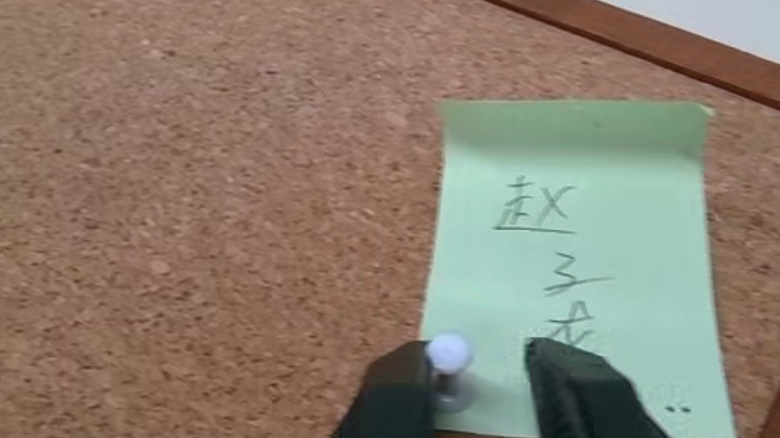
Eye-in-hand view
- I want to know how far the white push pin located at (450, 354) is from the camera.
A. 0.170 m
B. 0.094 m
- B. 0.094 m
